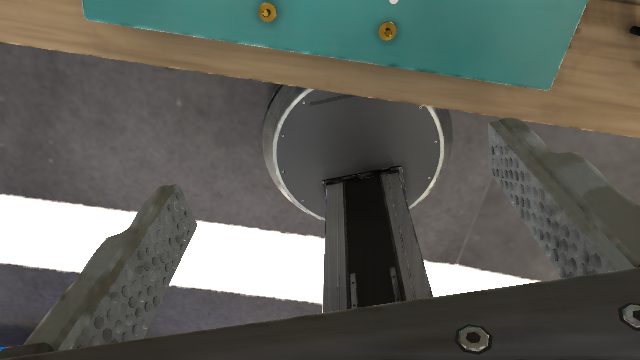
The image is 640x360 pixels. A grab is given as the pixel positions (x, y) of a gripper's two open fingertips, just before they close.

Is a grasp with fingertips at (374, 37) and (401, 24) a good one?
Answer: Yes

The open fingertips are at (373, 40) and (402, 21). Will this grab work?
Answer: Yes

